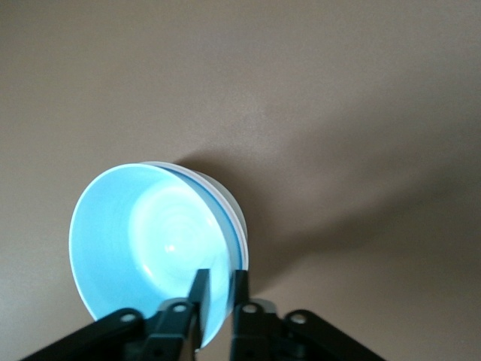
How distant is the blue bowl at pixel 149,240 from the gripper fingertips? Around 8.2 cm to the blue bowl at pixel 149,240.
